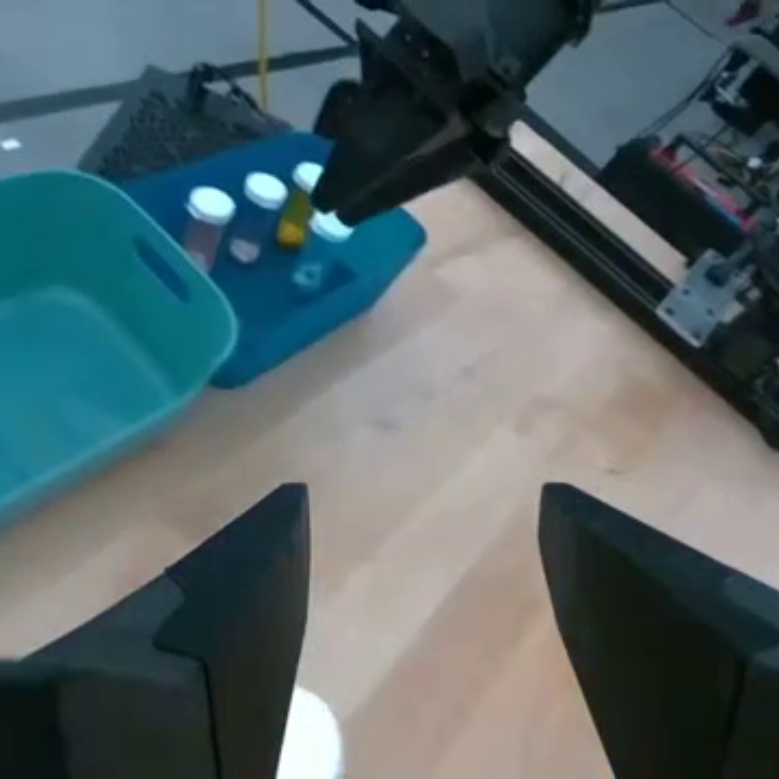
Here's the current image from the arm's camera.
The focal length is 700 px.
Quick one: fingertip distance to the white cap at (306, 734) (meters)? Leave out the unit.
0.259
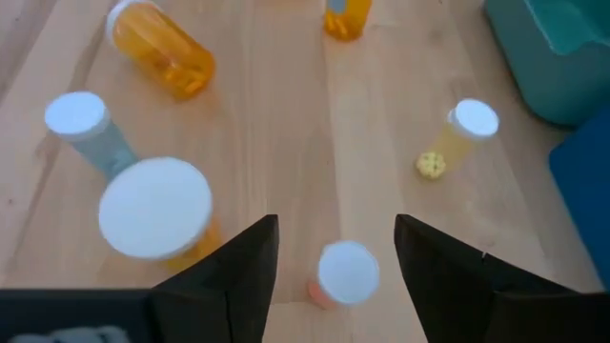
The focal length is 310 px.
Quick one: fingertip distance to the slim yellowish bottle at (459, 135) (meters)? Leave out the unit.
0.112
